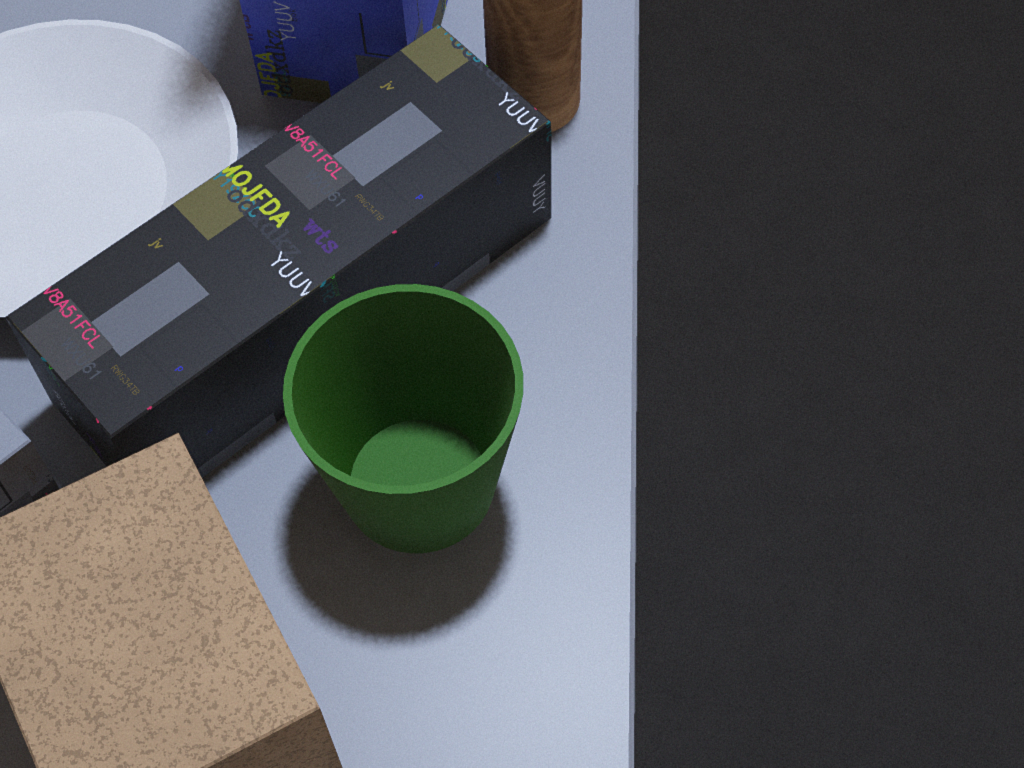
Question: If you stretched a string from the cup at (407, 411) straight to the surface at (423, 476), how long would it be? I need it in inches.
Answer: roughly 1.1 in

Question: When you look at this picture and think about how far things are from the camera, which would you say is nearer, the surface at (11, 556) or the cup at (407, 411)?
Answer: the surface at (11, 556)

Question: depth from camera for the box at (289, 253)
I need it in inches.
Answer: roughly 24.0 in

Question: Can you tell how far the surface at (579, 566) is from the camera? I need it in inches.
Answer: roughly 24.2 in

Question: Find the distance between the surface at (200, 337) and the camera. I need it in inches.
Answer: roughly 23.3 in

